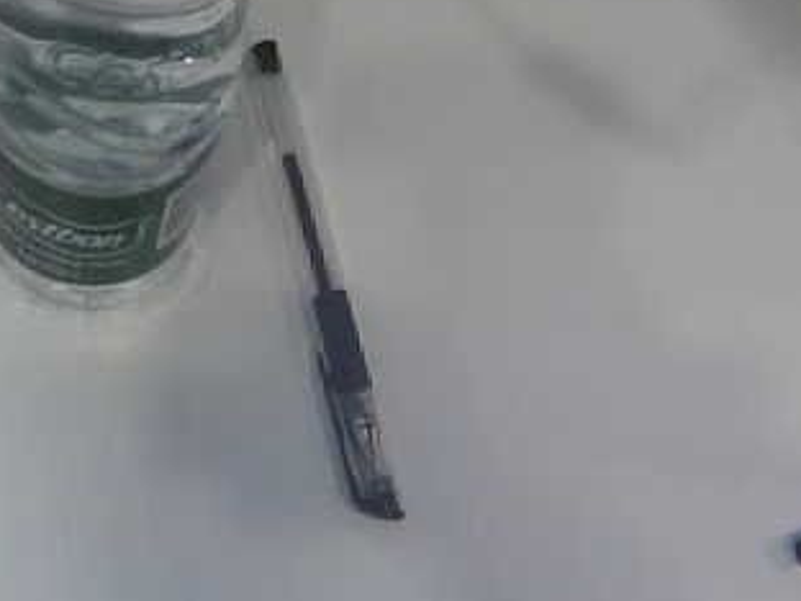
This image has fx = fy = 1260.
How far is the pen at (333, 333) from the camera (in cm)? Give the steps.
Actual size: about 14.9 cm
Opposite edges: (264, 43), (378, 517)
Apparent size = sqrt((378 - 264)^2 + (517 - 43)^2) = 488 px
Distance = focal length * actual size / apparent size = 1260 * 14.9 / 488 = 38.5 cm
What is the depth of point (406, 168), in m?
0.384
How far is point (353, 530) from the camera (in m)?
0.349
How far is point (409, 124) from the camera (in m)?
0.389
